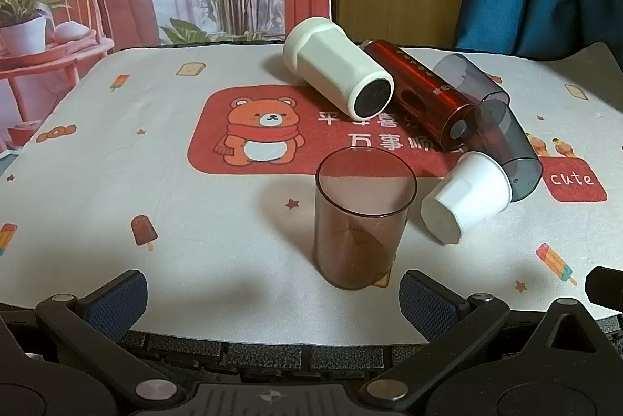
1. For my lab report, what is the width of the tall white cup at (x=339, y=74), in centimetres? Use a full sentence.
The span of the tall white cup at (x=339, y=74) from edge to edge is 7.3 centimetres.
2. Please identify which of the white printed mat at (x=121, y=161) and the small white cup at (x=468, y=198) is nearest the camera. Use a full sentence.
When the white printed mat at (x=121, y=161) and the small white cup at (x=468, y=198) are compared by distance to the camera, the closer is the small white cup.
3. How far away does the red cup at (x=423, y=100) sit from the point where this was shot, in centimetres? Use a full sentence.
The z-distance from the camera to the red cup at (x=423, y=100) is 41.3 centimetres.
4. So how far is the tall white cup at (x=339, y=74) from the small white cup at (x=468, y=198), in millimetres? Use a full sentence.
Taking depth into account, the tall white cup at (x=339, y=74) and the small white cup at (x=468, y=198) are 208 millimetres apart.
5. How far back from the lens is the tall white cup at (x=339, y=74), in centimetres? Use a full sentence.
From the viewpoint of this photo, the tall white cup at (x=339, y=74) is 42.8 centimetres away.
